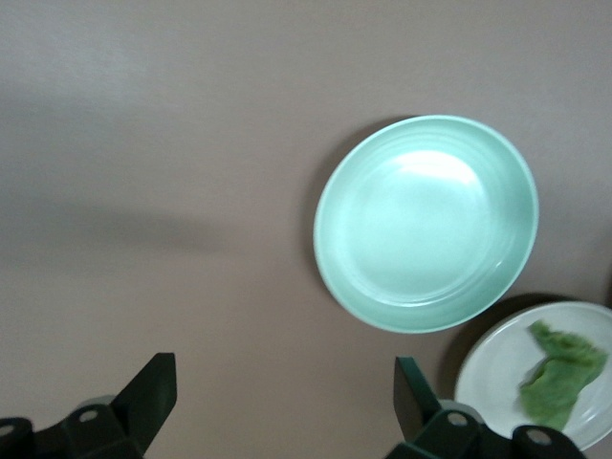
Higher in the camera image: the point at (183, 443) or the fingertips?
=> In the camera image, the fingertips appear higher than the point at (183, 443).
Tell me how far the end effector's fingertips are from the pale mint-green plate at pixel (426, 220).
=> Looks like 22.6 centimeters.
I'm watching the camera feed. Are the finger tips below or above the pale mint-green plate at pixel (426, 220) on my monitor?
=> The finger tips appear below the pale mint-green plate at pixel (426, 220) in the 2D image.
